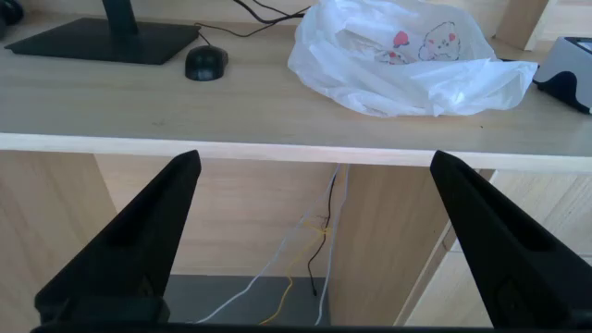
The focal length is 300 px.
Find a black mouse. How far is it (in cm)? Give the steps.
Pixel: (206, 60)
Edge pixels: (185, 63), (227, 63)
Size in pixels = 227 − 185 = 42 px
True size ≈ 5.5 cm
Depth = focal length × true size ÷ size in pixels = 300 × 5.5 ÷ 42 = 39.3 cm
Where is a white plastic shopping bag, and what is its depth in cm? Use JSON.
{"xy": [395, 55], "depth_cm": 50.2}
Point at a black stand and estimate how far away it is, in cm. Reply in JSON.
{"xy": [122, 41], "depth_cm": 48.3}
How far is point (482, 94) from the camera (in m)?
0.253
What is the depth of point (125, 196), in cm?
97.0
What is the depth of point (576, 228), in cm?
35.5
